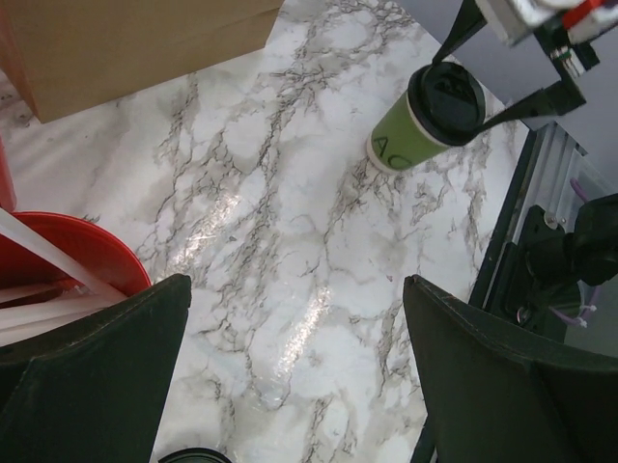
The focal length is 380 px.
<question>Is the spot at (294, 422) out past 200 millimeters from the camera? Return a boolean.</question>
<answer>True</answer>
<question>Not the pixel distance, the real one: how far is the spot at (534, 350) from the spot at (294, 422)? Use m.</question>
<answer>approx 0.311 meters</answer>
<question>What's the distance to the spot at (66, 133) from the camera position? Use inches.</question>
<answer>That's 13.3 inches.</answer>
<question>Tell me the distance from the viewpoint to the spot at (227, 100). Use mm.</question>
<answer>416 millimeters from the camera.</answer>
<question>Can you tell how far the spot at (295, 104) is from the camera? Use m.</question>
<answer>I'd say 0.455 meters.</answer>
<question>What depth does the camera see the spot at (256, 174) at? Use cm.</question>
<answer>The spot at (256, 174) sits about 40.4 centimeters away.</answer>
